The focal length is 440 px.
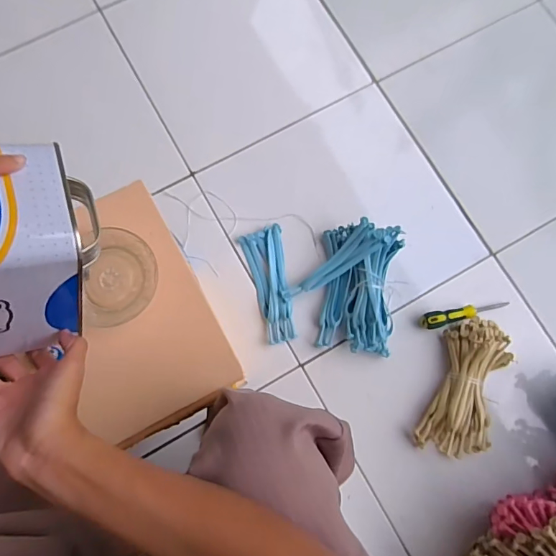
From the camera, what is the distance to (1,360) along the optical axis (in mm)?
383

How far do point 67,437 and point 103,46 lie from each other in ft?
2.674

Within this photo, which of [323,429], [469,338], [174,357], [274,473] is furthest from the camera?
[469,338]

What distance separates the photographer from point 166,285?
20.08 inches

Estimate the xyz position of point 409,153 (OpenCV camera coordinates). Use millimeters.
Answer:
(241, -229, 809)

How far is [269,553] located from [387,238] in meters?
0.533

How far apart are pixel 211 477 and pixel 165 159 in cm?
76.9

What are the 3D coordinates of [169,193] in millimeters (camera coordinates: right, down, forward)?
(-196, -152, 792)

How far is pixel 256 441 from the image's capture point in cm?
34.1

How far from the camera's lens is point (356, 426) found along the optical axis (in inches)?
28.42

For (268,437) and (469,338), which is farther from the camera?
(469,338)

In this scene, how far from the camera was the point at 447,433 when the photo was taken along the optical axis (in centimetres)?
68.5

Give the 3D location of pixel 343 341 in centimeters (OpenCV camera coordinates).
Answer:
(10.9, 10.6, 73.2)

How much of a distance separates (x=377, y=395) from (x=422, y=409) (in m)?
0.075

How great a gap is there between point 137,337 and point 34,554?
21.8 cm

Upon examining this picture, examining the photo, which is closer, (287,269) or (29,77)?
(287,269)

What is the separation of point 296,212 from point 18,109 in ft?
1.875

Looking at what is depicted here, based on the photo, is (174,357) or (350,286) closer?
(174,357)

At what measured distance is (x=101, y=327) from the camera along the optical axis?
48.2 cm

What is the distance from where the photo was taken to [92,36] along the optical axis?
2.787ft

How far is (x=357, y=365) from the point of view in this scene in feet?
2.392

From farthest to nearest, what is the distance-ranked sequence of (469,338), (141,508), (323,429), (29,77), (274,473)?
(29,77), (469,338), (323,429), (274,473), (141,508)

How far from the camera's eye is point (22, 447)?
305 millimetres
